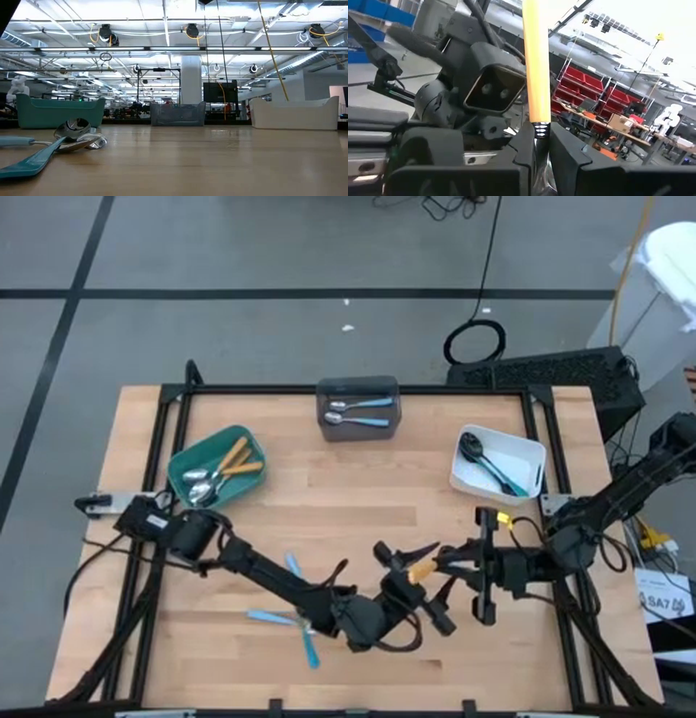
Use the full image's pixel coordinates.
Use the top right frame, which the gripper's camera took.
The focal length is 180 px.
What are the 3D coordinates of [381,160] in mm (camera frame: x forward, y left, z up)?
(97, 79, -34)

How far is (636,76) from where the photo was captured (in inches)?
185.81

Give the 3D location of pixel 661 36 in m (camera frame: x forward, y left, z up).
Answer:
(3.758, -2.976, 1.343)

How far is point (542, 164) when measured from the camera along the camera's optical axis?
98 mm

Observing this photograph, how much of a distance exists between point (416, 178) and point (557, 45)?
508.8cm

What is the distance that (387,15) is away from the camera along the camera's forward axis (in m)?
3.340

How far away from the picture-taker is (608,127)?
3.047 meters

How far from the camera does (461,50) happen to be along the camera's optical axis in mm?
188

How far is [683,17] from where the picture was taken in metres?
3.192

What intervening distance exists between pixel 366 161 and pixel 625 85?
546.4 cm

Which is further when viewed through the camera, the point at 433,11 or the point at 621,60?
the point at 621,60

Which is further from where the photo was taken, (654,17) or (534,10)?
(654,17)

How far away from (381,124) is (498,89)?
0.082 m

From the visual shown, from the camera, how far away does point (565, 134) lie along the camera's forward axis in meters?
0.087

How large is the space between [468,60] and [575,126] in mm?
3258

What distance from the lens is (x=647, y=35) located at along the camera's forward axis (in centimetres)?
399.7

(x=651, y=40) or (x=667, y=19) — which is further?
(x=651, y=40)
